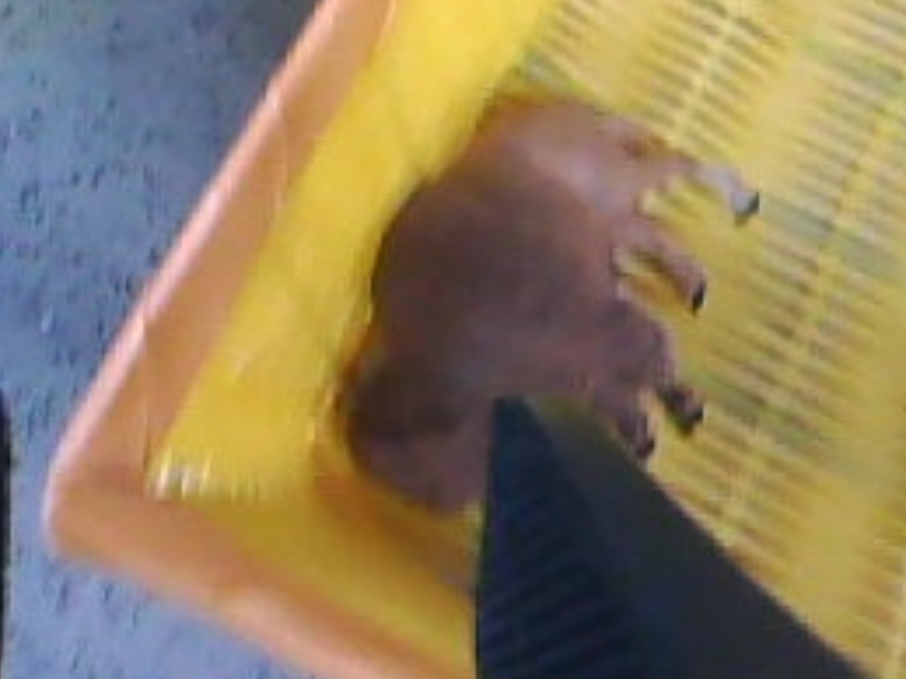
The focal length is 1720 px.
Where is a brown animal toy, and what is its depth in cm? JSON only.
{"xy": [505, 295], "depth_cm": 29.5}
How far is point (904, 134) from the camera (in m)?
0.36
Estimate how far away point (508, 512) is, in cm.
10.6
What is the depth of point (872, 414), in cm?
32.7
